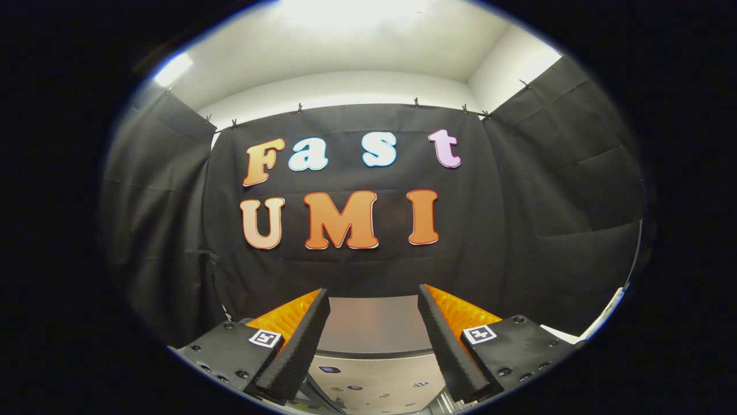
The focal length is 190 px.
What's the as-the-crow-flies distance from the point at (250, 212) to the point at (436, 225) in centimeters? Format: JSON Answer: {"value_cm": 104.1}
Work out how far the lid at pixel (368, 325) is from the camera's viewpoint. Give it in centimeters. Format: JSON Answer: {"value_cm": 40.2}
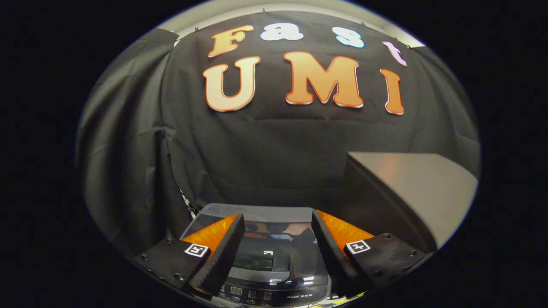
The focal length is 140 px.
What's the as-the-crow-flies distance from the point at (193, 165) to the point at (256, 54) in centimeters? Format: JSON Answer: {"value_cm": 77.1}
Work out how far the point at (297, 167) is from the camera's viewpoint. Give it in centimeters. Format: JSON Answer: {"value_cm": 63.0}
